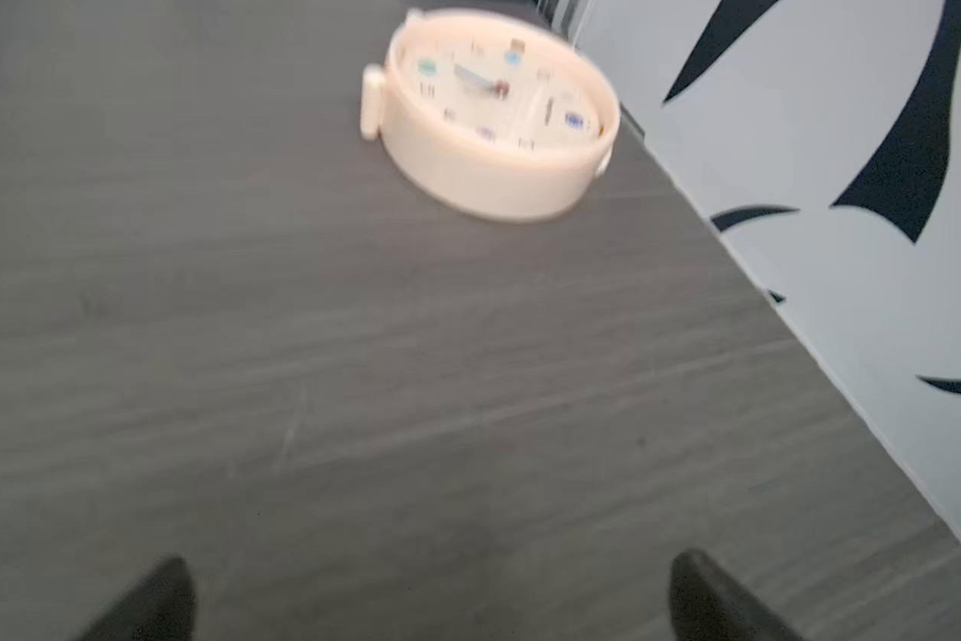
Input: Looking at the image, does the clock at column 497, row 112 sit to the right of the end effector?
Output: Yes.
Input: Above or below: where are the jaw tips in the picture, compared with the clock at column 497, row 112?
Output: In the picture, the jaw tips are below the clock at column 497, row 112.
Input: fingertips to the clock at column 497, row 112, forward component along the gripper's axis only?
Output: About 200 millimeters, forward only.
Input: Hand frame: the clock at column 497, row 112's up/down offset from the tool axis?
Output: 41 millimeters up relative to the gripper axis.
